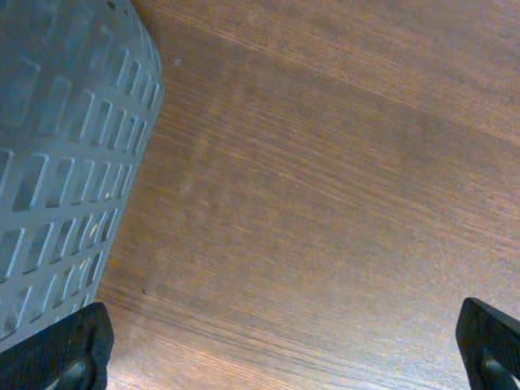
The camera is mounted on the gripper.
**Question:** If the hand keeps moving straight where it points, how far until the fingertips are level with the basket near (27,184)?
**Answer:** 2.8 in

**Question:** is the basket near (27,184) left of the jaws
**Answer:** Yes

